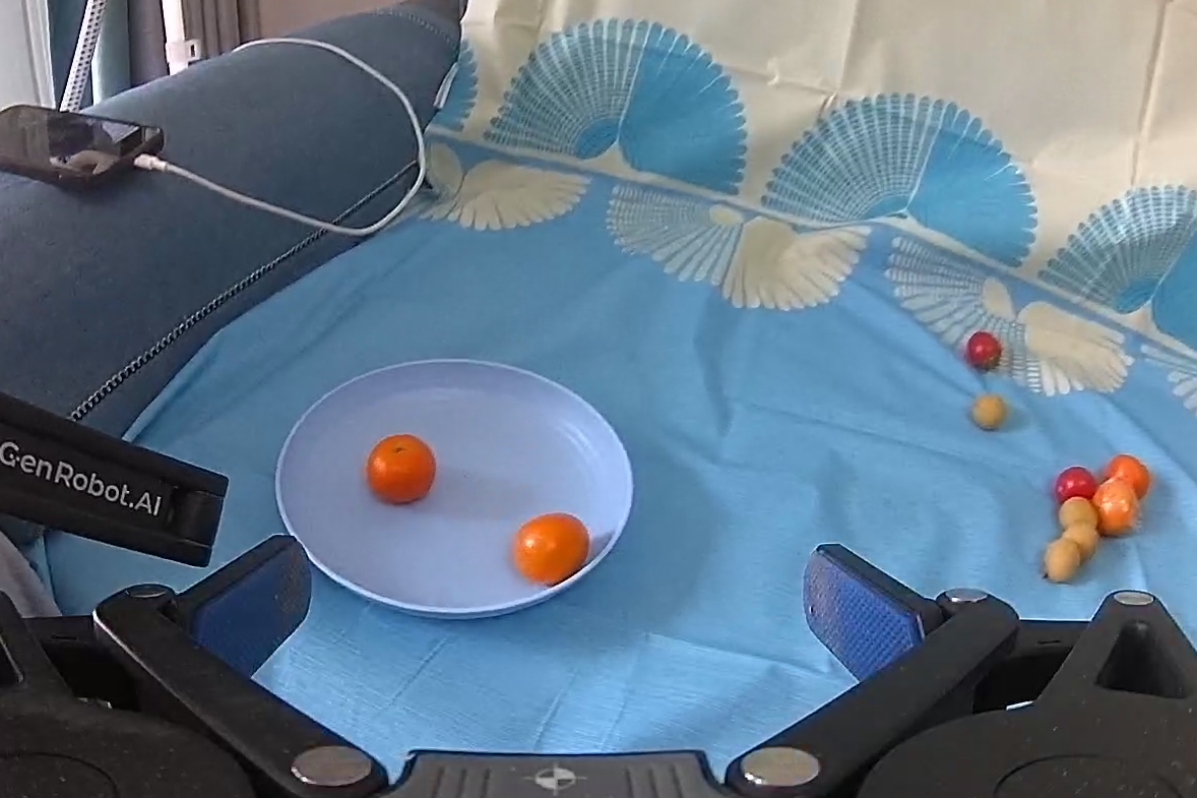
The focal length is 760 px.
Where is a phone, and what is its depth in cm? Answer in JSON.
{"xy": [33, 142], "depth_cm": 40.7}
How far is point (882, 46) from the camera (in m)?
0.637
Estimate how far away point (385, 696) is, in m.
0.320
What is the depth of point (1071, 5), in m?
0.550
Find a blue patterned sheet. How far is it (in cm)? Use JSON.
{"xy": [771, 358], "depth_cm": 56.5}
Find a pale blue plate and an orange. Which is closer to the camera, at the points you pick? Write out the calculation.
Pale blue plate: at (517, 445), depth ≈ 46.1 cm
Orange: at (399, 468), depth ≈ 40.5 cm
Compare the depths: 40.5 < 46.1
Answer: orange
